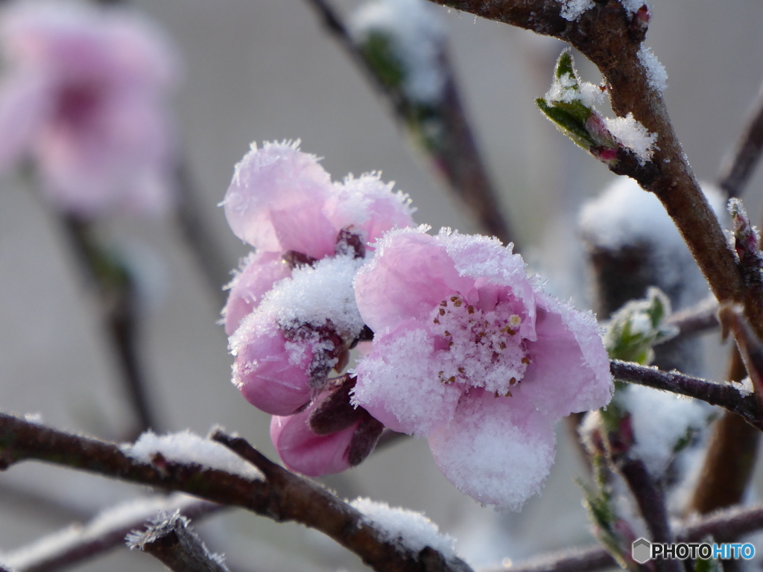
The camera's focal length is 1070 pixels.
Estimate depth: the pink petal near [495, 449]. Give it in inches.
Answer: 4.5 in
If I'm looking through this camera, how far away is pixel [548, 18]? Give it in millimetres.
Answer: 107 mm
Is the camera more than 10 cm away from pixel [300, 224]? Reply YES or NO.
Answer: YES
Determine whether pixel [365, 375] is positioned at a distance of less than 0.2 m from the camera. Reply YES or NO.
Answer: YES
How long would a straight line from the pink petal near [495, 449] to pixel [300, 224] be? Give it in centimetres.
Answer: 3.7 cm
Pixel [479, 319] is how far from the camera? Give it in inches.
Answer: 4.9 in
